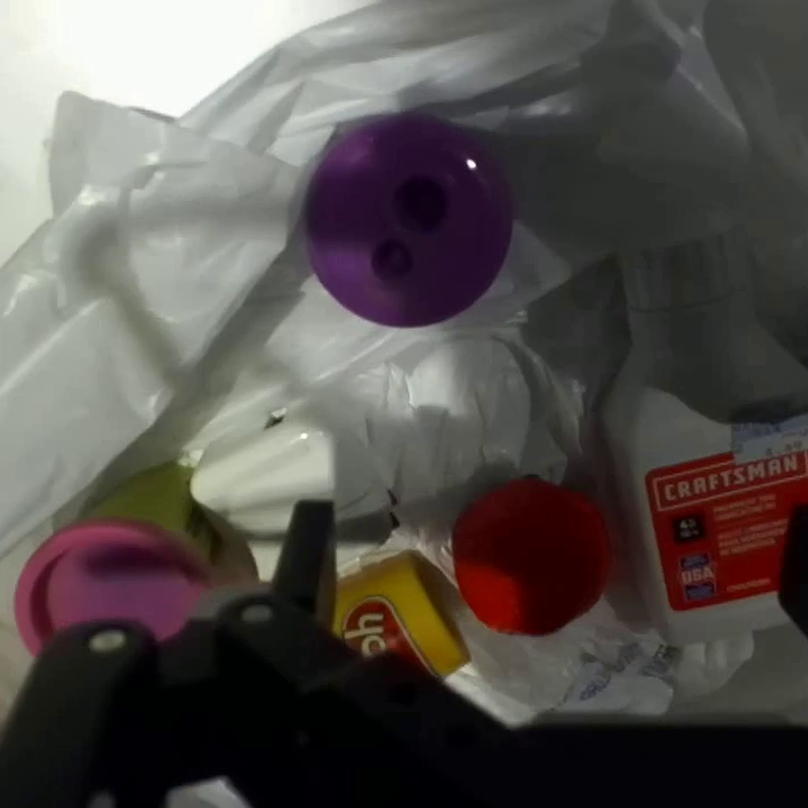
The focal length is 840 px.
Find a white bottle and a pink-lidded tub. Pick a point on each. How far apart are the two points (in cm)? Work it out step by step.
White bottle: at (732, 515), depth ~ 22.5 cm
Pink-lidded tub: at (110, 571), depth ~ 20.9 cm
Offset across the image ~ 16.2 cm
Depth offset = 22.5 - 20.9 = 1.6 cm
Distance = sqrt(offset across the image**2 + depth offset**2) = sqrt(16.2**2 + 1.6**2) = 16.3 cm
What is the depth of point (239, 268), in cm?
18.8
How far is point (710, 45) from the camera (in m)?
0.15
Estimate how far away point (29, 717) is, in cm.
9.4
